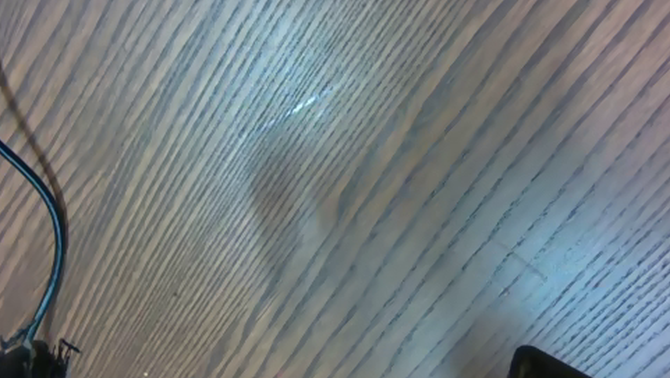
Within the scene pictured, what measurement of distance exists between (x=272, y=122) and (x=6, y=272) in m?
0.169

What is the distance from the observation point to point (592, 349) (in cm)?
21.3

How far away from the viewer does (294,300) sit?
0.712 feet

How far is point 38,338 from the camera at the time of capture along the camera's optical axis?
0.232 metres

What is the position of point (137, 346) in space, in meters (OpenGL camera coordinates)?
(-0.105, -0.084, -0.228)

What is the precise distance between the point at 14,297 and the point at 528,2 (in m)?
0.286

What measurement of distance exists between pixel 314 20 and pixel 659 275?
7.16 inches

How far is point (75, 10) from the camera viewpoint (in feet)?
0.642

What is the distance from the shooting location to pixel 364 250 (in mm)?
210

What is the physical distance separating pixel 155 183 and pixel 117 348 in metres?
0.095

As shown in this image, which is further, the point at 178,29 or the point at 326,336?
the point at 326,336

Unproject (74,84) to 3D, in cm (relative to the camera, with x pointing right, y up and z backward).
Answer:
(-12.3, 4.9, -20.2)

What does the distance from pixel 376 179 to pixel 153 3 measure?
125 millimetres

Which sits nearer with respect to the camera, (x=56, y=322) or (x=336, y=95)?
(x=336, y=95)

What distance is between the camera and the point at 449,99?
194 millimetres

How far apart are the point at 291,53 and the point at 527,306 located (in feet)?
0.502

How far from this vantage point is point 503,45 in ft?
0.621

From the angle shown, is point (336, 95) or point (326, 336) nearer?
point (336, 95)

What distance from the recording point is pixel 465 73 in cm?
19.2

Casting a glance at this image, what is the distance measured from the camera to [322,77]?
195 mm

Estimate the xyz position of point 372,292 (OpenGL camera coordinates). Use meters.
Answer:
(0.017, -0.048, -0.214)
